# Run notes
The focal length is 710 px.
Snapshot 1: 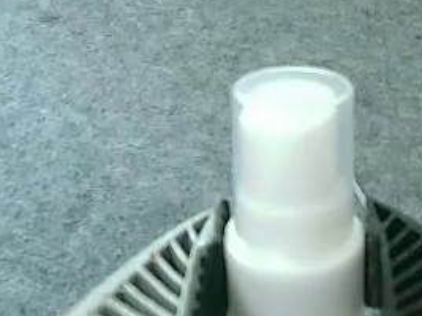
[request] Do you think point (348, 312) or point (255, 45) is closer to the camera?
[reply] point (348, 312)
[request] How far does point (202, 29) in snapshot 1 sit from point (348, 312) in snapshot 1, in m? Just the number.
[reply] 0.345
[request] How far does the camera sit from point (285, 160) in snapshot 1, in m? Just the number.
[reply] 0.107
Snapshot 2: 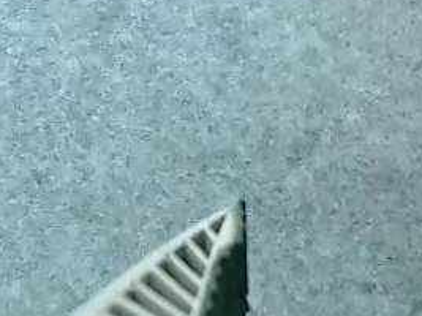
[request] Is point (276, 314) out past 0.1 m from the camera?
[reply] Yes
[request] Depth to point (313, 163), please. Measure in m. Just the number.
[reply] 0.329
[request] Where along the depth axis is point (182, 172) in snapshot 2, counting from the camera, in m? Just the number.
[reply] 0.334
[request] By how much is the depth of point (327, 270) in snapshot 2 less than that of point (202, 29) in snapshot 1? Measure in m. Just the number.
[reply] 0.145
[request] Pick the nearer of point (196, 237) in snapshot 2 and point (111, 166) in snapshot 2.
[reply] point (196, 237) in snapshot 2
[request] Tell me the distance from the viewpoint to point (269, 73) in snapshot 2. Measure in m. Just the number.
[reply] 0.356
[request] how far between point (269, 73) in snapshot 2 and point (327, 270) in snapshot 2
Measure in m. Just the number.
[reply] 0.107
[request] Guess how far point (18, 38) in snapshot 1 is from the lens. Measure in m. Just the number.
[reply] 0.455
